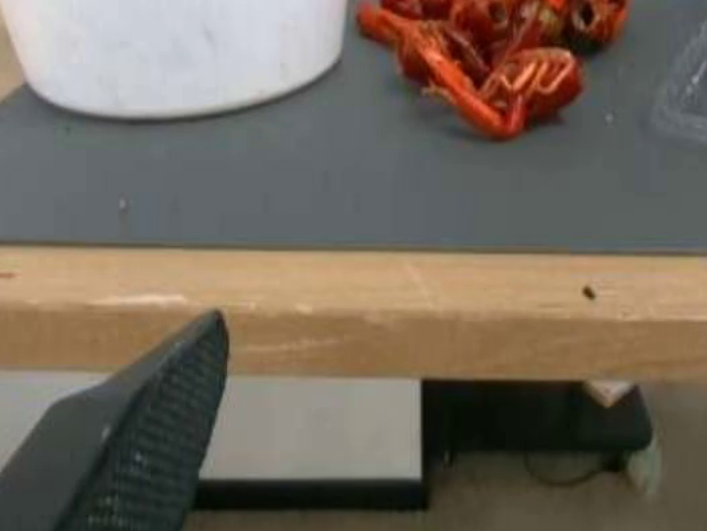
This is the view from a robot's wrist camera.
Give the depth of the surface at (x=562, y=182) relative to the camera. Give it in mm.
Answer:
282
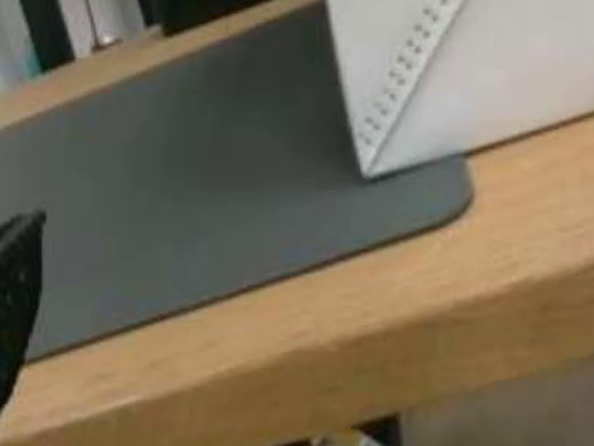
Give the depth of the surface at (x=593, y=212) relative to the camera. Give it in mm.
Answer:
200
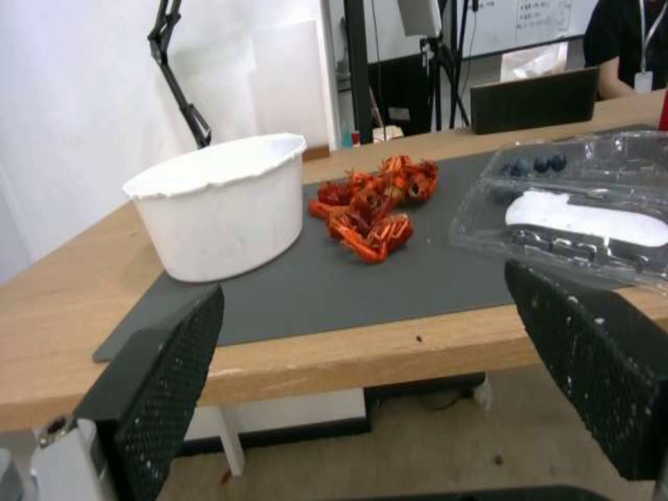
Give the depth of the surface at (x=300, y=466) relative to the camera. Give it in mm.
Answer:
1126
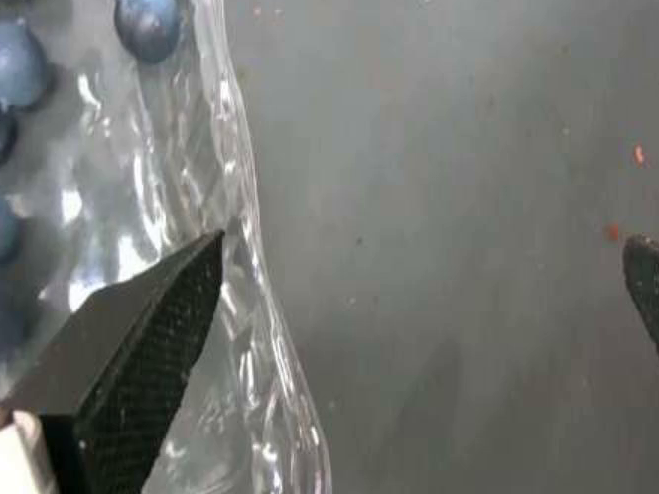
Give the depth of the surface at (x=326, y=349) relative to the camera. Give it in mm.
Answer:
161
